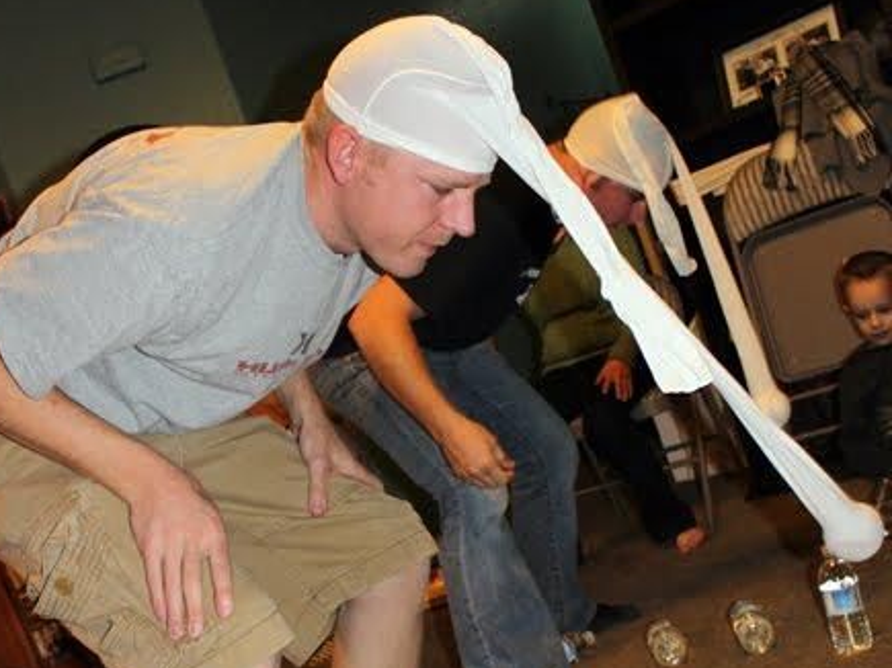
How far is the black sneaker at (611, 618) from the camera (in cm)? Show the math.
Opposite edges: (588, 628), (639, 610)
Physical span across the line of sight: about 12.0 cm
Span in the image = sqrt((639 - 588)^2 + (628 - 610)^2) = 54 px
Focal length: about 1310 px
Depth = focal length * physical span / span in the image = 1310 * 12.0 / 54 = 291.1 cm
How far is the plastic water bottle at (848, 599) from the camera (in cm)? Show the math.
Opposite edges: (824, 554), (851, 657)
Physical span across the line of sight: about 18.1 cm
Span in the image = sqrt((851 - 824)^2 + (657 - 554)^2) = 106 px
Depth = focal length * physical span / span in the image = 1310 * 18.1 / 106 = 223.7 cm
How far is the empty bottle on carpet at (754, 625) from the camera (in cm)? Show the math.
Opposite edges: (751, 601), (751, 656)
Physical span across the line of sight: about 9.9 cm
Span in the image = 656 - 601 = 55 px
Depth = focal length * physical span / span in the image = 1310 * 9.9 / 55 = 235.8 cm
